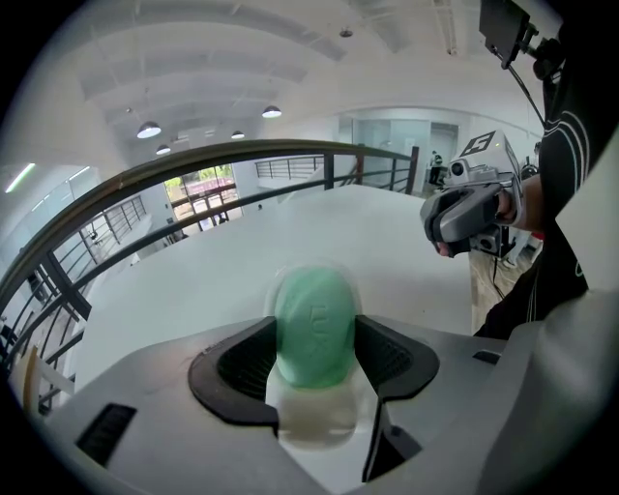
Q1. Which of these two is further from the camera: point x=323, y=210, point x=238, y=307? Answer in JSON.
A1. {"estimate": "point x=323, y=210"}

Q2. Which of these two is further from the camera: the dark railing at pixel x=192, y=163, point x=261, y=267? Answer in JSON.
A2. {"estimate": "dark railing at pixel x=192, y=163"}

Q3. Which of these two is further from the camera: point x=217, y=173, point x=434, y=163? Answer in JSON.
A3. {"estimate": "point x=217, y=173"}

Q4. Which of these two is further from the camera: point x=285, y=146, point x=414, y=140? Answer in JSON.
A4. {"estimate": "point x=414, y=140"}

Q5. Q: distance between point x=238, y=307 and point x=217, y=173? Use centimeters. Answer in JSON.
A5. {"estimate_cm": 771.6}

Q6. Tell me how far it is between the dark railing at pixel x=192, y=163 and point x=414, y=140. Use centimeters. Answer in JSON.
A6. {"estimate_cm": 620.0}

